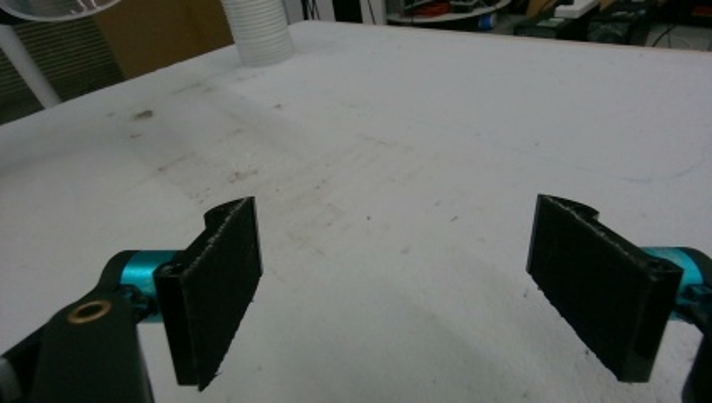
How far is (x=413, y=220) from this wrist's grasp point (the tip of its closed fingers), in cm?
8.1

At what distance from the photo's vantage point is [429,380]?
0.126 metres

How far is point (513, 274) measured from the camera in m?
0.155

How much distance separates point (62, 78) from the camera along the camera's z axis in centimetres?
121.8

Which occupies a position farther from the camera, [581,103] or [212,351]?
[581,103]

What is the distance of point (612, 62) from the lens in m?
0.305

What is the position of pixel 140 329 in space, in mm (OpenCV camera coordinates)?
(-96, 58, 162)

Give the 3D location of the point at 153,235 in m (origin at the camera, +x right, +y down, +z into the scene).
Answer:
(-0.119, 0.021, 0.214)

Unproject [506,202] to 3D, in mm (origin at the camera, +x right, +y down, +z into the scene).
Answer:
(79, 1, 190)

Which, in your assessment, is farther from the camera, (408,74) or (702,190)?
(408,74)

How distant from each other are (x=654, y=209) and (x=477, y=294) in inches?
3.91

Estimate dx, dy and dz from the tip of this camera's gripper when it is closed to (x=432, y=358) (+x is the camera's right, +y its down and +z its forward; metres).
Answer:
(0.019, 0.051, 0.020)

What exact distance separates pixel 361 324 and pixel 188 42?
1.621 m

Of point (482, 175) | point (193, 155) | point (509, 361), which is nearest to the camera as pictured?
point (509, 361)

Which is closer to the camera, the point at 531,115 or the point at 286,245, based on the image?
the point at 286,245

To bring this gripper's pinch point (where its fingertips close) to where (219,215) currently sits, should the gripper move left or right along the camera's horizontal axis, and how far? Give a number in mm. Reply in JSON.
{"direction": "left", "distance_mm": 42}

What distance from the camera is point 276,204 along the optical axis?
0.723ft

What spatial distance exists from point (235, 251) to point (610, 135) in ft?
0.775

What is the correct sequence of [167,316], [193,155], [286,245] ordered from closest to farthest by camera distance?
[167,316]
[286,245]
[193,155]

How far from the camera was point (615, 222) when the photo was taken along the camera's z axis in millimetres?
168

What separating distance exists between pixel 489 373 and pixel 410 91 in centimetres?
25.2

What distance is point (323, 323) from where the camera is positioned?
0.151 m

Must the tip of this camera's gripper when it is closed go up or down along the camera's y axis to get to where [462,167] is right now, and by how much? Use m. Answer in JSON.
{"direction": "up", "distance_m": 0.027}

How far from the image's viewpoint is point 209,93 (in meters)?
0.400

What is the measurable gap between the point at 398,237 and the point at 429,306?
43 millimetres

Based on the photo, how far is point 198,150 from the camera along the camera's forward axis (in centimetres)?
29.3

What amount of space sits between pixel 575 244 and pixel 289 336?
0.110 m
